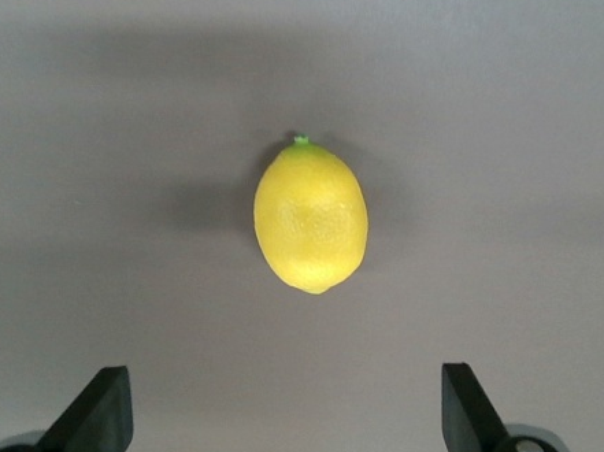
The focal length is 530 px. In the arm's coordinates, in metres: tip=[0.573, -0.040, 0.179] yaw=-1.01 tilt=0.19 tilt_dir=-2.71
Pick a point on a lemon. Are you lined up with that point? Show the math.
Lemon: pixel (311, 217)
Where the gripper would land: (304, 224)
Gap right in the picture ≈ 0.004 m
Gap up in the picture ≈ 0.004 m
Picture right, in the arm's axes = (cos(yaw), sin(yaw)) = (cos(-1.01), sin(-1.01)) = (0.532, -0.847)
Picture up, in the arm's axes = (-sin(yaw), cos(yaw)) = (0.847, 0.532)
Move = gap right · picture right + gap up · picture up = 0.004 · (0.532, -0.847) + 0.004 · (0.847, 0.532) = (0.006, -0.001) m
New position = tip + move = (0.573, -0.040) + (0.006, -0.001) = (0.579, -0.041) m
Distance to move = √(0.006² + (-0.001)²) = 0.006 m
Lined up (within 0.02 m)? 0.006 < 0.02, so yes
